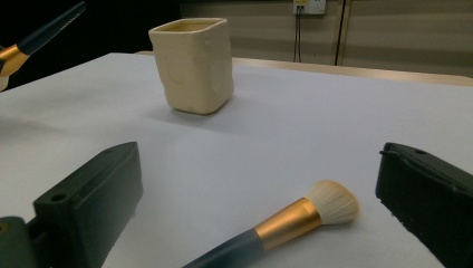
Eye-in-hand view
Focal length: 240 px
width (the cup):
3.8 inches
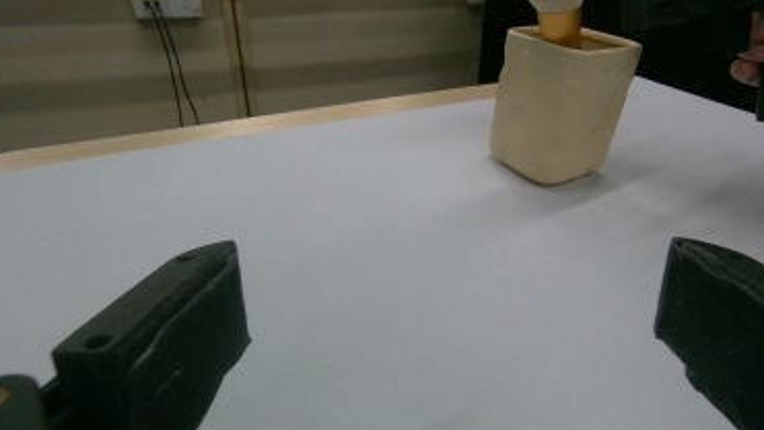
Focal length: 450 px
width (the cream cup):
3.8 inches
